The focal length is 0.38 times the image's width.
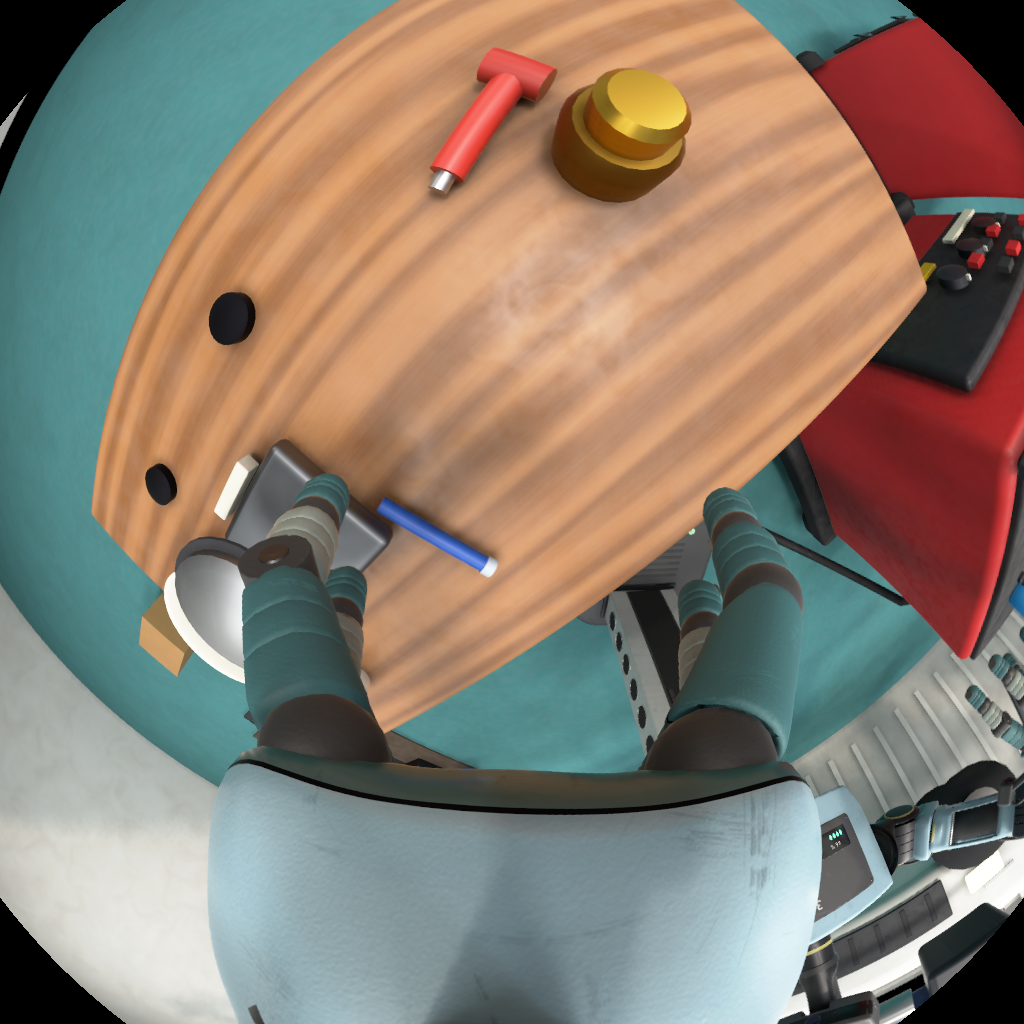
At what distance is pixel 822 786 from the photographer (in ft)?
7.478

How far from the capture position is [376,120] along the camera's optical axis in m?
0.181

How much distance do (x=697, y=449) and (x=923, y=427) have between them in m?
0.560

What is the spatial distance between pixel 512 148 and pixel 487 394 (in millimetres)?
208

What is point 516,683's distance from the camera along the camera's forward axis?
169.0cm

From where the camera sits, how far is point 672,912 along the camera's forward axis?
1.7cm

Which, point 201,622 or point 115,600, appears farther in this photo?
point 115,600

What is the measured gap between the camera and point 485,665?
1.451ft

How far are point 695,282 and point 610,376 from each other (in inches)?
4.43

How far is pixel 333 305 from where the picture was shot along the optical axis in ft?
0.842

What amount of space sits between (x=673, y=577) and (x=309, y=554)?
46.73 inches

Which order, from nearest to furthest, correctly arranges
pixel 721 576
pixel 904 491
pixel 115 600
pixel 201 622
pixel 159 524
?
pixel 721 576
pixel 201 622
pixel 159 524
pixel 904 491
pixel 115 600

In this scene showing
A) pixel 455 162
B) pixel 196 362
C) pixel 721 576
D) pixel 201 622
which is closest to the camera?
pixel 721 576

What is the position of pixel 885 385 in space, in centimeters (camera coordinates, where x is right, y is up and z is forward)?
(73.1, 24.7, 47.3)

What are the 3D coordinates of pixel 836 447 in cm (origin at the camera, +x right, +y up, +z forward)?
(85.4, 17.0, 75.5)

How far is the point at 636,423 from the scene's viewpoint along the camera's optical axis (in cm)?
31.0

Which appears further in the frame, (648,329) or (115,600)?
(115,600)

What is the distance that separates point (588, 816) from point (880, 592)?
1626 mm

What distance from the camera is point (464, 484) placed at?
13.10 inches

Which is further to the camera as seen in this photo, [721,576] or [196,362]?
[196,362]

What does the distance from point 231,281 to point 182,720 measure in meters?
3.841

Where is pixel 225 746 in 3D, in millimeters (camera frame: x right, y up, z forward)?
(-2506, -2051, 2276)

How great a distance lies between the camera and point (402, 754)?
6.652 ft
